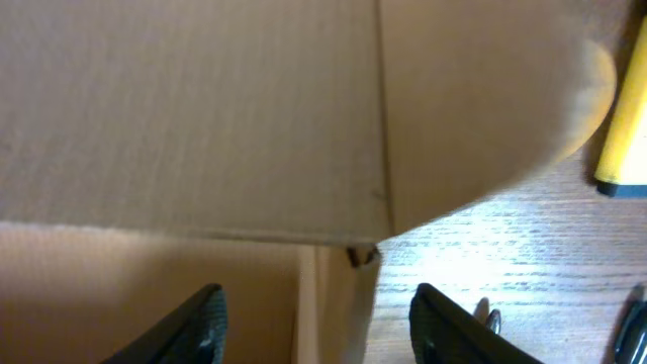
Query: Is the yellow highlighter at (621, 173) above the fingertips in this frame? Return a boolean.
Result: True.
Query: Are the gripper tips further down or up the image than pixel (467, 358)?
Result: The gripper tips are further up in the image.
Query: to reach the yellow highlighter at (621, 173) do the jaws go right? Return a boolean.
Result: True
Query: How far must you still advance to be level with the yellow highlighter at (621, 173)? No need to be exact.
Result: Close to 0.07 metres.
